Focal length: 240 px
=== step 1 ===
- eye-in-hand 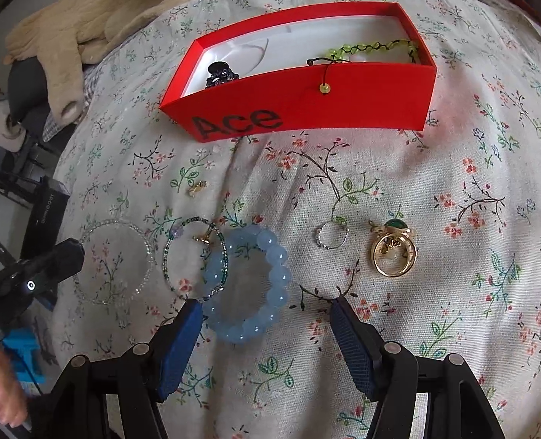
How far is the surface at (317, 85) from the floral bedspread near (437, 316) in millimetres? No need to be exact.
138 millimetres

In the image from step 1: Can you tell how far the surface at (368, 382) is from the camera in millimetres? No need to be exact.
60 millimetres

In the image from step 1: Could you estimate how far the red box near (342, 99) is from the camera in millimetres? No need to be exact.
119 millimetres

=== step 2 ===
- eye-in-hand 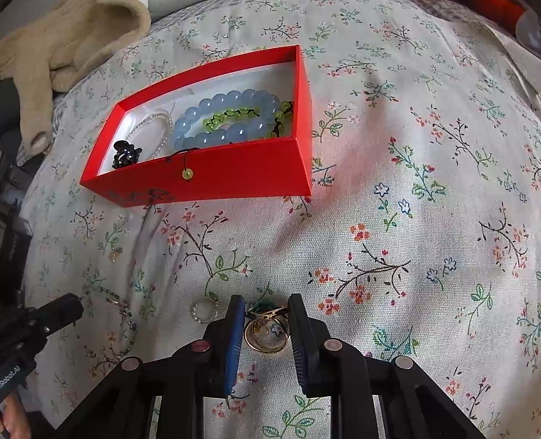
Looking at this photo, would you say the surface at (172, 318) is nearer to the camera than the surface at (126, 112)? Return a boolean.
true

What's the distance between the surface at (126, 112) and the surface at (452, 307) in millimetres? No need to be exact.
302 millimetres

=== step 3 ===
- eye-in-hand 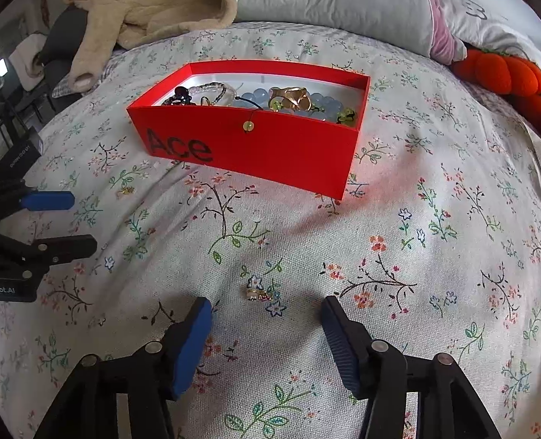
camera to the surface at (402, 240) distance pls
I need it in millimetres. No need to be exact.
129 millimetres

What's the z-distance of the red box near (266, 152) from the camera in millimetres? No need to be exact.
142 millimetres

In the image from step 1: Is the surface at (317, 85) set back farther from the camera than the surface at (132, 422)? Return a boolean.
true

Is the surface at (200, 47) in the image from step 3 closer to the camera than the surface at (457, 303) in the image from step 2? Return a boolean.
false

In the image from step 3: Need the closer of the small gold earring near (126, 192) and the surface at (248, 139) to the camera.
the surface at (248, 139)

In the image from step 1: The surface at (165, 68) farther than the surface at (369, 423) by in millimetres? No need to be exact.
205 millimetres

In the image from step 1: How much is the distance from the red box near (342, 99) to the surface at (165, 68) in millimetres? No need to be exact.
306 millimetres

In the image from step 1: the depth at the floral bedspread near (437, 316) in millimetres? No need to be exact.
92 millimetres

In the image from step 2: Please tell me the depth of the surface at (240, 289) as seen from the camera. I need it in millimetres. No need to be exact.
133 millimetres

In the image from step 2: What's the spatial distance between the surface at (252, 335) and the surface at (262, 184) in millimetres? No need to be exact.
88 millimetres

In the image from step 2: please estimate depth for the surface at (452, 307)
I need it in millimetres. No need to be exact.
97 millimetres

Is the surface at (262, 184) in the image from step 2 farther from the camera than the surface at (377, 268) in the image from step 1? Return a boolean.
true

